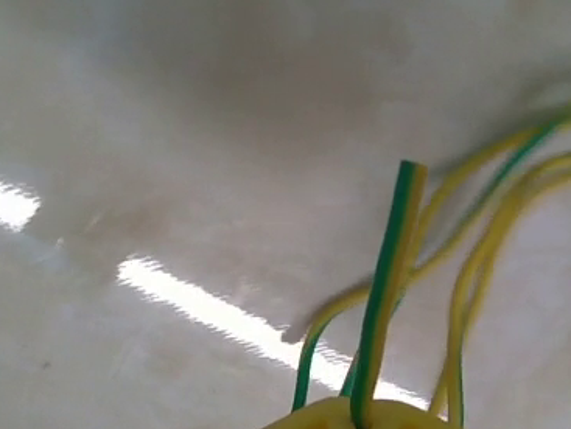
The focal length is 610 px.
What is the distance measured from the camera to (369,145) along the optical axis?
135mm

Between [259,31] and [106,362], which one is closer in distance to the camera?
[259,31]

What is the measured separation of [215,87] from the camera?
0.426 ft

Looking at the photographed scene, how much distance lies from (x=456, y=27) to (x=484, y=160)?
0.03 metres

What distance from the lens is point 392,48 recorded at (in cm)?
12.8

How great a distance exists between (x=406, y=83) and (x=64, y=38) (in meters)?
0.07

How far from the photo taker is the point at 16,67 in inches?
5.01

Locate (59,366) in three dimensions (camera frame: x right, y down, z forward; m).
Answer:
(-0.053, 0.036, 0.152)

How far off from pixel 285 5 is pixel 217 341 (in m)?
0.08

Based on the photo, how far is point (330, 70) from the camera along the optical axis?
129 millimetres

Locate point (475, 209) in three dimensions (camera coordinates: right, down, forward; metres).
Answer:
(0.045, -0.001, 0.142)

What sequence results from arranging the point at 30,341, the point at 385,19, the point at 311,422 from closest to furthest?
the point at 311,422, the point at 385,19, the point at 30,341

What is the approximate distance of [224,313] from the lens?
14.9 cm

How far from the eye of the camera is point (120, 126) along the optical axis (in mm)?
132

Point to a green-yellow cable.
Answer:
(395,240)

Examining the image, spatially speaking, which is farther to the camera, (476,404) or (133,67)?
(476,404)

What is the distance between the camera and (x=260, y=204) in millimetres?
139

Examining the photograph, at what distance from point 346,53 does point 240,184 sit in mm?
36
